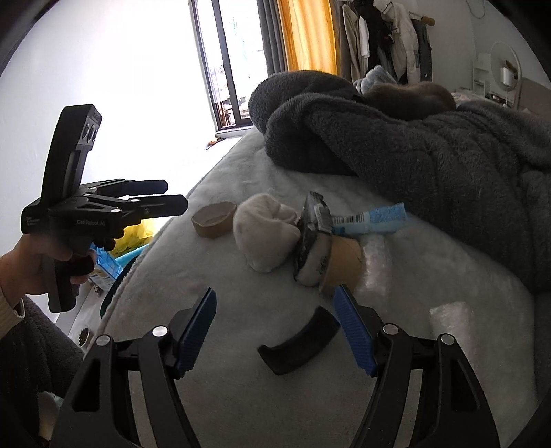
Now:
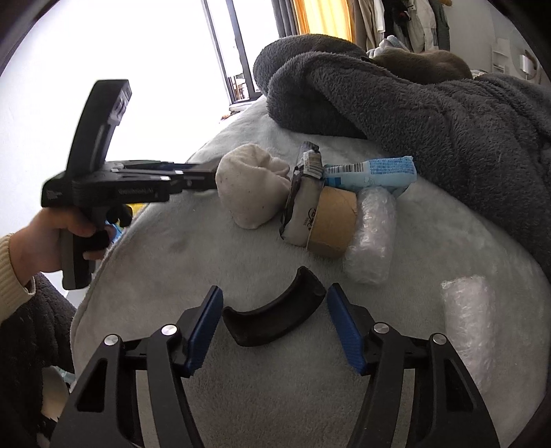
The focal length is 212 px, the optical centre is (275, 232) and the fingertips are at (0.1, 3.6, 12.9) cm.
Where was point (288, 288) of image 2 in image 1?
[307, 324]
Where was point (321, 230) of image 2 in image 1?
[334, 276]
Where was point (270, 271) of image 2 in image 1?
[288, 309]
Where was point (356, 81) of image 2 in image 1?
[352, 126]
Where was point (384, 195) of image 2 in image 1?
[381, 241]
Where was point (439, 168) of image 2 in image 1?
[425, 205]
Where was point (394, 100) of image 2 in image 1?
[386, 143]
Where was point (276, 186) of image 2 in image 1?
[289, 236]
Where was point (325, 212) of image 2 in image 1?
[337, 262]
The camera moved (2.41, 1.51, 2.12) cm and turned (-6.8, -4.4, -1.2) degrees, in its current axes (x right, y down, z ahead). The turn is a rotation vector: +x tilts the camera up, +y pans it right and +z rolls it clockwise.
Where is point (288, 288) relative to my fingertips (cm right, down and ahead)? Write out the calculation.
Same point in image 1: (307, 324)
Lens distortion: too large to triangulate
Estimated depth ≈ 11.1 cm
Right of the camera = (x - centre x) * depth / focal length = (288 - 275) * 11.1 / 212 = 0.7 cm
Down from the camera = (y - centre y) * depth / focal length = (288 - 232) * 11.1 / 212 = 2.9 cm
From the fingertips = (right, down, depth) - fingertips = (0.7, 2.9, 11.1) - (0.1, 3.6, 12.9) = (0.6, -0.7, -1.8) cm
Is that point where the fingertips would close? maybe
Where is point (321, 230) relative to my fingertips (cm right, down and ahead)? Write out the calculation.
Same point in image 1: (334, 276)
Lens distortion: small
With the camera's turn undone = (334, 276) rotated by (6.8, 4.4, 1.2) degrees = (350, 252)
Parallax in x = 350 - 321 = 29 px
Pixels from centre = 350 - 275 = 75 px
Depth = (focal length * move right - pixels from centre * move ahead) / parallax = (212 * 2.41 - 75 * 2.12) / 29 = (510.92 - 159) / 29 = 351.92 / 29 = 12.1 cm
Right of the camera = (x - centre x) * depth / focal length = (321 - 275) * 12.1 / 212 = 2.6 cm
Down from the camera = (y - centre y) * depth / focal length = (230 - 232) * 12.1 / 212 = -0.1 cm
From the fingertips = (right, down, depth) - fingertips = (2.6, -0.1, 12.1) - (0.1, 3.6, 12.9) = (2.5, -3.7, -0.8) cm
Is that point where the fingertips would close? no
